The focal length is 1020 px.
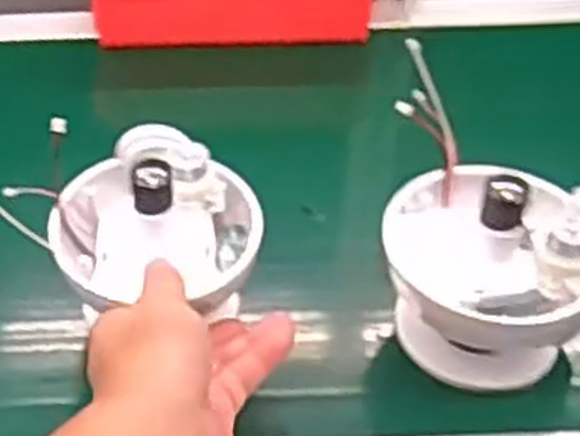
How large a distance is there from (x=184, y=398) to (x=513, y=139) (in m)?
0.80

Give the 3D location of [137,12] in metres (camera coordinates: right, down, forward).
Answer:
(-0.120, -0.162, 0.793)

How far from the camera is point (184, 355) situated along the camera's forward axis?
453 millimetres

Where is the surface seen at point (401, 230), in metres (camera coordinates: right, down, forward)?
(0.061, 0.007, 0.569)

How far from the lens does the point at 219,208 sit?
0.59m

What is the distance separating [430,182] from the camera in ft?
1.95

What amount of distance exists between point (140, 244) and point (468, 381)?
20.6 centimetres

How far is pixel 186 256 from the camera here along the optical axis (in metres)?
0.56

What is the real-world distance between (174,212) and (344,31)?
11.67 inches

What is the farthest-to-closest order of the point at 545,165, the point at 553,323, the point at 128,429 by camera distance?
the point at 545,165 > the point at 553,323 > the point at 128,429

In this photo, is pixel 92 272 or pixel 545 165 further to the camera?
pixel 545 165

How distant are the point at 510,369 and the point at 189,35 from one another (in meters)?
0.38

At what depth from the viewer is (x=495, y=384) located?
0.60 m

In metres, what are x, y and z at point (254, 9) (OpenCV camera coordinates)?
(-0.028, -0.165, 0.803)

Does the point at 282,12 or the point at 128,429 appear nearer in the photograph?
the point at 128,429

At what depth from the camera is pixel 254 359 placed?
52.9 centimetres

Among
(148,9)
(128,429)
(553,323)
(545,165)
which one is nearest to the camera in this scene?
(128,429)

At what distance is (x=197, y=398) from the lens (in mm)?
453

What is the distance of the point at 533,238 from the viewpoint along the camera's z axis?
22.15 inches

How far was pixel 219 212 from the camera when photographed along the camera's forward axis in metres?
0.60

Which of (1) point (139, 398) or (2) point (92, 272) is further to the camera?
(2) point (92, 272)

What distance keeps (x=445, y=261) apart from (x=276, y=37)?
12.61 inches

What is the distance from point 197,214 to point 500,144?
66.6 cm
